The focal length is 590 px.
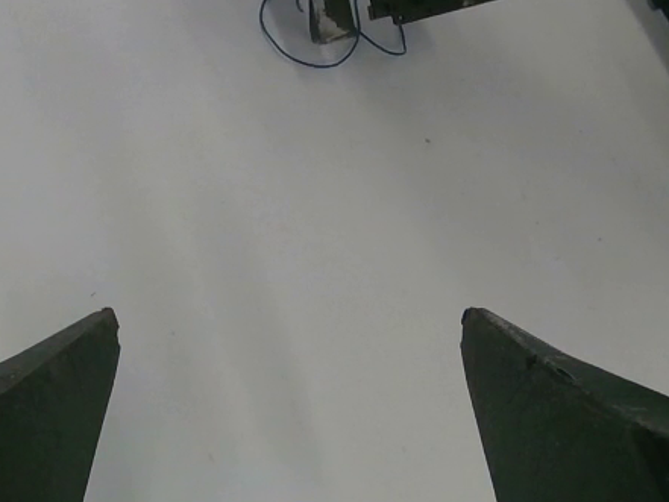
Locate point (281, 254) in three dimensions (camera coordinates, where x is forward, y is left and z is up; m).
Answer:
(0.390, 0.035, -0.002)

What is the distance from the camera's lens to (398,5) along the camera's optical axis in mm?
355

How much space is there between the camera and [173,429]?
34.4 centimetres

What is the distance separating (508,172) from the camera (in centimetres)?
44.4

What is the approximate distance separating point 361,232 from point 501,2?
0.239 meters

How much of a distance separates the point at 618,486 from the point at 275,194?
13.25 inches

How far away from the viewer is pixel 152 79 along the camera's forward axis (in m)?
0.408

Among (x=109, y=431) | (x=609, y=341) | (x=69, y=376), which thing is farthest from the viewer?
(x=609, y=341)

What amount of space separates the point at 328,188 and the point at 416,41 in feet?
0.481

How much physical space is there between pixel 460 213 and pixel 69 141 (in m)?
0.273

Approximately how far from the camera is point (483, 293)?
16.18 inches

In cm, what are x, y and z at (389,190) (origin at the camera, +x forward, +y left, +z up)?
(42.0, -3.8, 4.3)

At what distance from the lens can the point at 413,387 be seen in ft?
1.253

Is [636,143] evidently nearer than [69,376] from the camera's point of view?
No

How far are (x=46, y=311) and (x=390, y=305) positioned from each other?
217mm

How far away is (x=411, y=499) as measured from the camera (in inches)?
14.21

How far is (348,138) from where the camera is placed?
426 millimetres

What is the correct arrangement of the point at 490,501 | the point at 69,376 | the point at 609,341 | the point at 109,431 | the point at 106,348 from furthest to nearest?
the point at 609,341 > the point at 490,501 > the point at 109,431 > the point at 106,348 > the point at 69,376

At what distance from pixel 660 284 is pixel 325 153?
260mm

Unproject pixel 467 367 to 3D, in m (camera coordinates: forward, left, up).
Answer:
(0.147, -0.032, -0.029)

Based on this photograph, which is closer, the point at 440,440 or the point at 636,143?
the point at 440,440

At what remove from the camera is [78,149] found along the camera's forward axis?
382 mm

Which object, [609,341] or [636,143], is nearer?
[609,341]
